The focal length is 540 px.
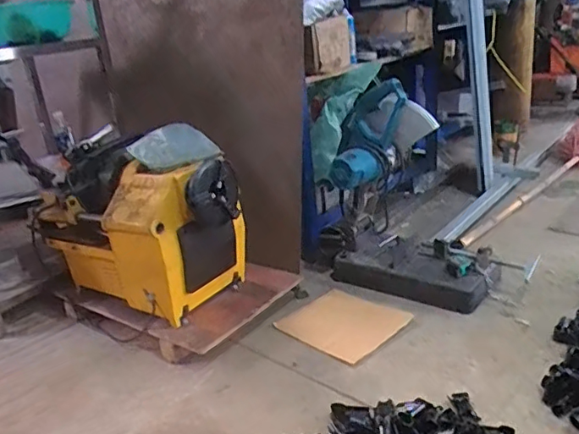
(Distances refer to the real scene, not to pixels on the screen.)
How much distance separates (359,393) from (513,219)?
3.708 ft

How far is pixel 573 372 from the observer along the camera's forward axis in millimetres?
1144

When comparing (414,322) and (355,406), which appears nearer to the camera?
(355,406)

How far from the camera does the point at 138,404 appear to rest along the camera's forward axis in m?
1.246

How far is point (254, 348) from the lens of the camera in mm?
1381

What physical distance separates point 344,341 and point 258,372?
23.5 centimetres

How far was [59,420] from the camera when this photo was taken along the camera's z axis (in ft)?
3.981

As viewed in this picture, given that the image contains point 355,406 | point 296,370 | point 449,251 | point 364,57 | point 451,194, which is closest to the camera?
point 355,406

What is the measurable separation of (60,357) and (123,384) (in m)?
0.262

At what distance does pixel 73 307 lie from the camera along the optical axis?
5.228 feet

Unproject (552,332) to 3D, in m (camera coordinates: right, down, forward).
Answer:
(0.653, 0.288, 1.352)

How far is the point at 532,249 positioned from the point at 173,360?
3.924 feet

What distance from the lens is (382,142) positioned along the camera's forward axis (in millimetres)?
1628

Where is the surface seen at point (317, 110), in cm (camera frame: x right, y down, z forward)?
(9.7, -36.5, 186.0)

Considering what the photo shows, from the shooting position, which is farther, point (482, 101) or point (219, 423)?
point (482, 101)

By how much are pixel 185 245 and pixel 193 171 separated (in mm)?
188

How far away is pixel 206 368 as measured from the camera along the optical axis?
4.377 feet

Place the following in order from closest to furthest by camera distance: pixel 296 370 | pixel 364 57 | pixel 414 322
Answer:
pixel 296 370
pixel 414 322
pixel 364 57

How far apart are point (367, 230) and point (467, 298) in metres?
0.413

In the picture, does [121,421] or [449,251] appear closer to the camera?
[121,421]

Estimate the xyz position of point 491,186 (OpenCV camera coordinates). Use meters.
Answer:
(0.833, -0.126, 2.248)

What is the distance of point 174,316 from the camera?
4.639 feet

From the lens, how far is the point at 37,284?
64.26 inches
